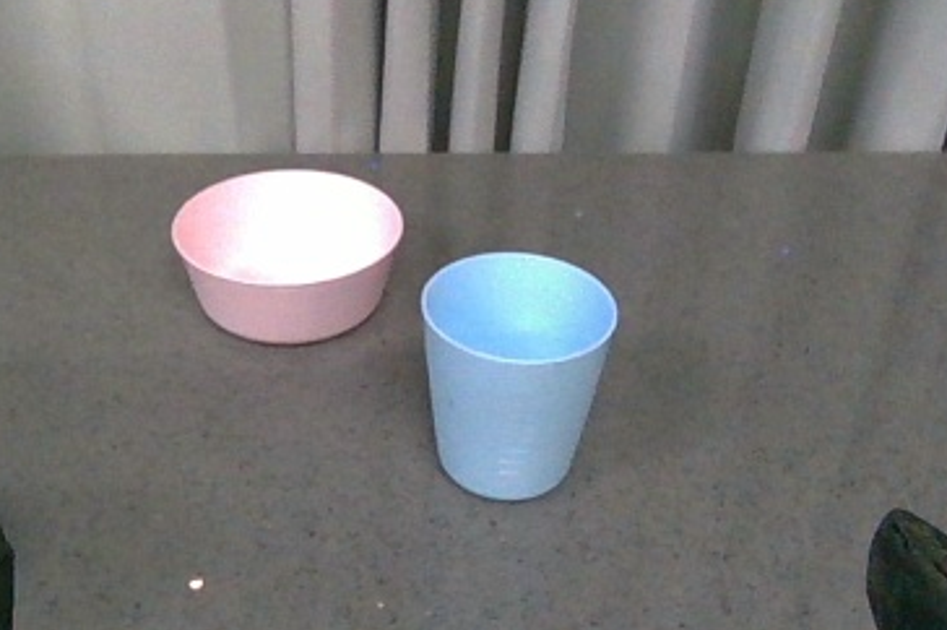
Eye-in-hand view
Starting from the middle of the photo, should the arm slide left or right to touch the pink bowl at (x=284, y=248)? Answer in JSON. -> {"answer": "left"}
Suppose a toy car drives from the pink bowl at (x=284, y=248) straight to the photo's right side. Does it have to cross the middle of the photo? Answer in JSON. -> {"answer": "yes"}
